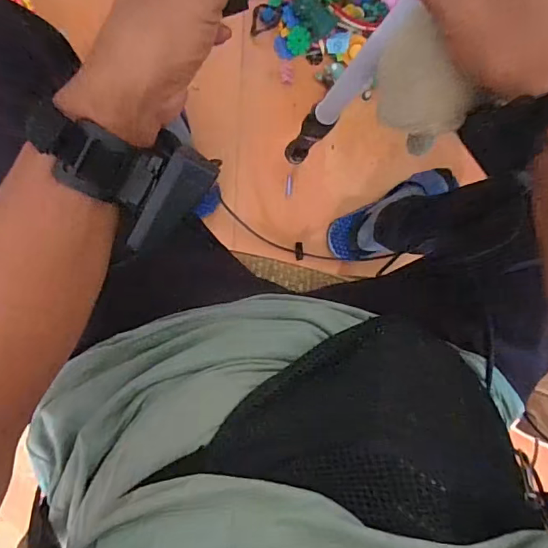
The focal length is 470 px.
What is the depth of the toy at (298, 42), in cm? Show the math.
Edges: (298, 24), (298, 55)
True size ~ 5.7 cm
Size in pixels = 55 - 24 = 31 px
Depth = focal length * true size / size in pixels = 470 * 5.7 / 31 = 86.4 cm
